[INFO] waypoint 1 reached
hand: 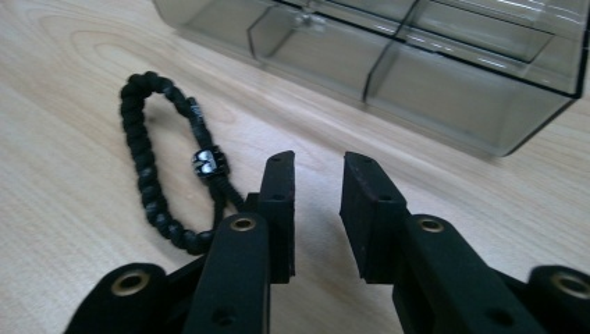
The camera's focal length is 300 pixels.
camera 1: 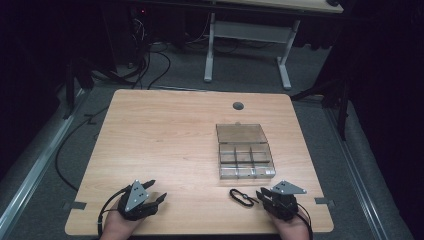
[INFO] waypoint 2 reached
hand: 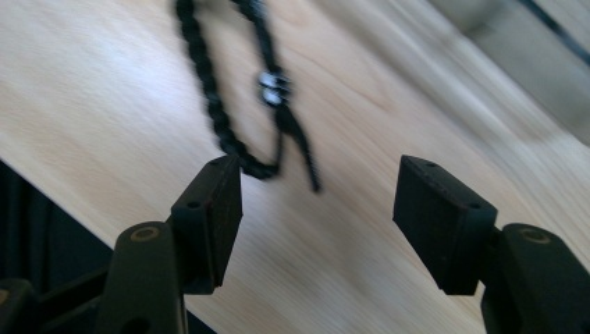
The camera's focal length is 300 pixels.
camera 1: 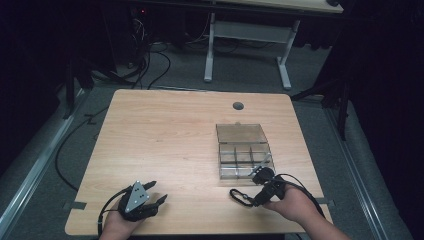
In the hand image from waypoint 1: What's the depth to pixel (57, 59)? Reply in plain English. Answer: It's about 16.9 centimetres away.
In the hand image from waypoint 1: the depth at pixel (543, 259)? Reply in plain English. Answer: Pixel (543, 259) sits about 10.8 centimetres away.
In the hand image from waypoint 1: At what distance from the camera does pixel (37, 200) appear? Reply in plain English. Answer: 12.4 centimetres, roughly.
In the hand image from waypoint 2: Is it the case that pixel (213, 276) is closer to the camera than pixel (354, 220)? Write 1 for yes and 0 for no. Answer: 1
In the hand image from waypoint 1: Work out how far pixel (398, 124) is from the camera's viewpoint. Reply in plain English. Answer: Pixel (398, 124) sits about 14.0 centimetres away.
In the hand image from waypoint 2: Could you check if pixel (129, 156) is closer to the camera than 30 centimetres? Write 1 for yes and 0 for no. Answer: 1
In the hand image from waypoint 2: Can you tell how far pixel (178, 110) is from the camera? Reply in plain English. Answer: I'd say 12.9 centimetres.
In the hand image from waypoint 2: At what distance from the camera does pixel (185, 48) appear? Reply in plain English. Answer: I'd estimate 12.4 centimetres.
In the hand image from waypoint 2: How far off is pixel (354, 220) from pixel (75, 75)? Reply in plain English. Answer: Approximately 13.6 centimetres.
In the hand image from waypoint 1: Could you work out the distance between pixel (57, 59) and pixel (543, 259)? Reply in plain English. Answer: Close to 25.0 centimetres.
